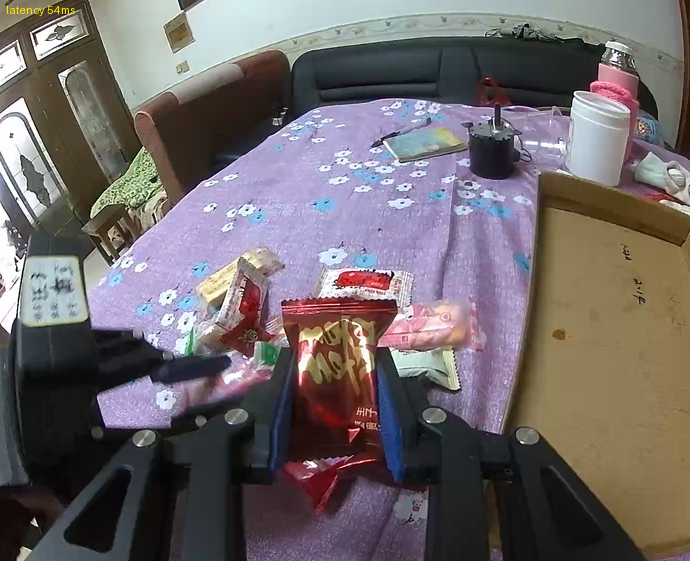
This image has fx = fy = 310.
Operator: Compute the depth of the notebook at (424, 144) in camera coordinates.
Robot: 41.3 centimetres
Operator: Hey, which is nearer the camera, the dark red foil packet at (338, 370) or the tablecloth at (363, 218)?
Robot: the dark red foil packet
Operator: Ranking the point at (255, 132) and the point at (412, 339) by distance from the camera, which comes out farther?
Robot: the point at (255, 132)
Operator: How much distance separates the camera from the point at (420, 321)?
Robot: 20.2 centimetres
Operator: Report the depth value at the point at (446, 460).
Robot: 6.3 centimetres
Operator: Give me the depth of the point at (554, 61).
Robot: 84.0 centimetres
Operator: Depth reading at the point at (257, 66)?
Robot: 136.7 centimetres
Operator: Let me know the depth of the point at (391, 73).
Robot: 120.5 centimetres
